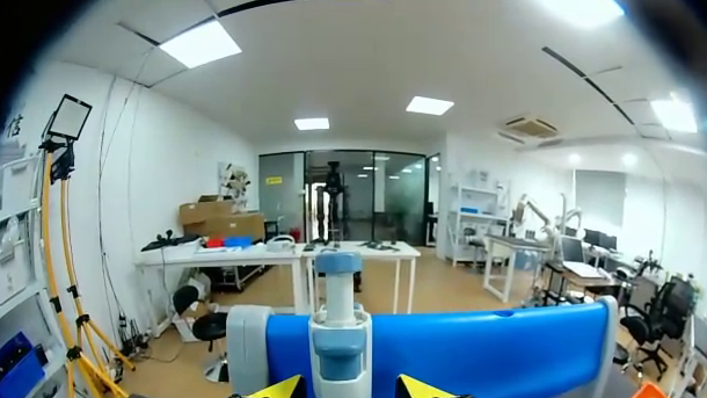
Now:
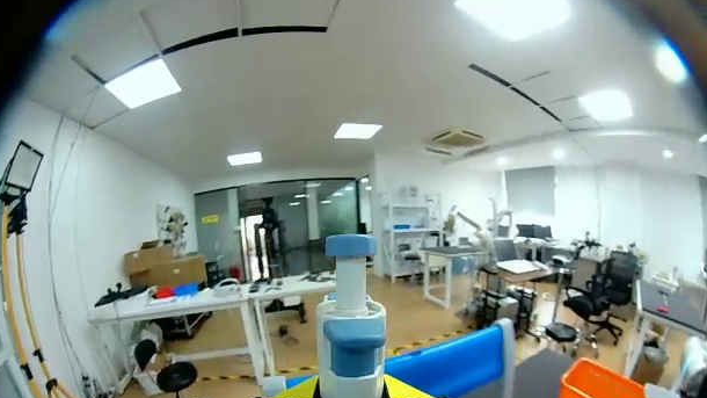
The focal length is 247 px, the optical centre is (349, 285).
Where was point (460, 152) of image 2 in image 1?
[533, 142]
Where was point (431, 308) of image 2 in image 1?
[489, 298]
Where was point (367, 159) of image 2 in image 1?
[439, 137]
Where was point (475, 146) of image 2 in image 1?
[548, 138]
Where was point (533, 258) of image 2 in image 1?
[596, 266]
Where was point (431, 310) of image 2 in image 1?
[489, 301]
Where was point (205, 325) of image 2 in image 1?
[256, 281]
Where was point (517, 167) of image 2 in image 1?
[588, 168]
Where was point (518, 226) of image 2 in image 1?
[585, 230]
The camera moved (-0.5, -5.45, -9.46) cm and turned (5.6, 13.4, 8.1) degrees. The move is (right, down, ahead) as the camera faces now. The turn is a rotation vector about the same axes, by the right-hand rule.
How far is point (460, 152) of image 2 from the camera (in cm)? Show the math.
Same point in image 1: (533, 142)
Lens distortion: too large to triangulate
Depth ≈ 400.0 cm
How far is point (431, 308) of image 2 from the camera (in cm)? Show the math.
Same point in image 1: (489, 298)
Lens distortion: too large to triangulate
Depth ≈ 314.1 cm
